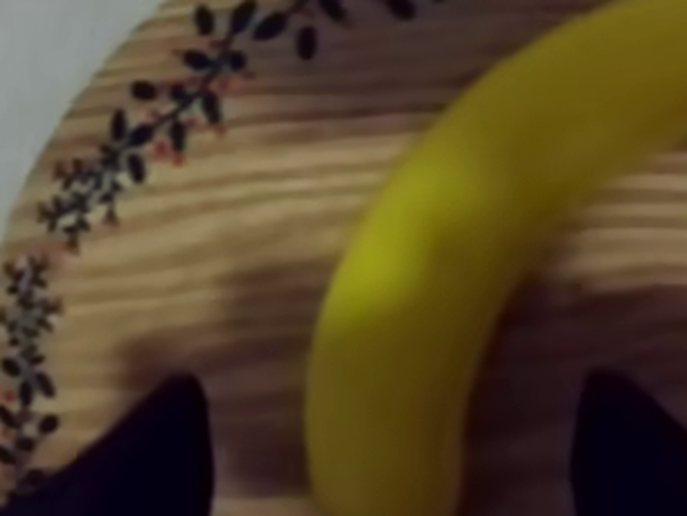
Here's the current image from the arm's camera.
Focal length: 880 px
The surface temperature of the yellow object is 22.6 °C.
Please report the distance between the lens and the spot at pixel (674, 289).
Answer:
~17.1 centimetres
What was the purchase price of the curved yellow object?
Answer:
The purchase price cannot be determined from the photo.
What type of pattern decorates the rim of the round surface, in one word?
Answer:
Floral
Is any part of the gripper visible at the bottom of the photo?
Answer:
Yes, dark gripper tips are visible at the bottom of the photo.
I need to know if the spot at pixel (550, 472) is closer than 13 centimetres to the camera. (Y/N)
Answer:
N
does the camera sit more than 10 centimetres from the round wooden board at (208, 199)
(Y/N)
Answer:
Y
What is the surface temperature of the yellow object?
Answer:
The surface temperature of the yellow object is 22.6 °C.
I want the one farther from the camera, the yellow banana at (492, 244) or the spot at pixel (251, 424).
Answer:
the spot at pixel (251, 424)
